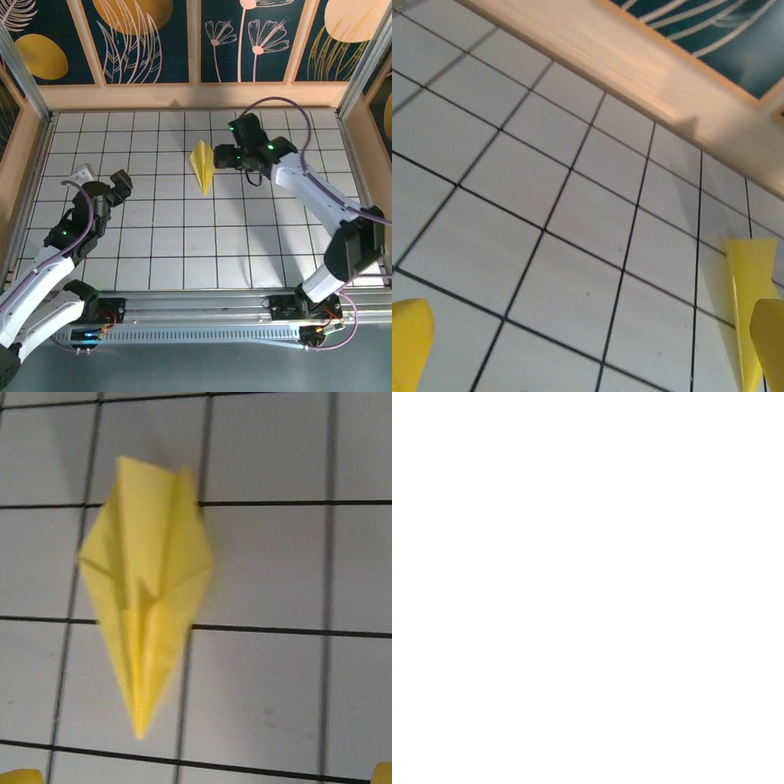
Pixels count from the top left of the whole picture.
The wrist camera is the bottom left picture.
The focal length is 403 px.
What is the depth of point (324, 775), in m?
0.271
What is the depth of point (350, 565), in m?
0.291
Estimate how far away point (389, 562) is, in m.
0.286
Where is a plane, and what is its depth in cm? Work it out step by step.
Position in the image: (143, 595)
Endpoints: (80, 571), (194, 615)
Apparent size = sqrt((194 - 80)**2 + (615 - 571)**2) = 122 px
Real size ~ 9.1 cm
Depth = focal length * real size / apparent size = 403 * 9.1 / 122 = 30.1 cm
